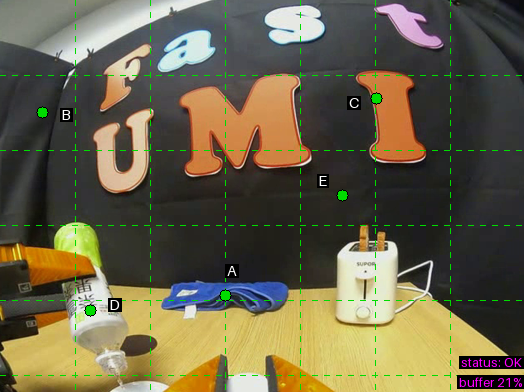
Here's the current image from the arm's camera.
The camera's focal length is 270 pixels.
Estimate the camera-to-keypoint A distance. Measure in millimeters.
616 millimetres
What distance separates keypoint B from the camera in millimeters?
970 millimetres
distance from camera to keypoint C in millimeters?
608 millimetres
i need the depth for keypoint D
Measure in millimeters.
195 millimetres
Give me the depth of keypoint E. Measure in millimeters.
656 millimetres
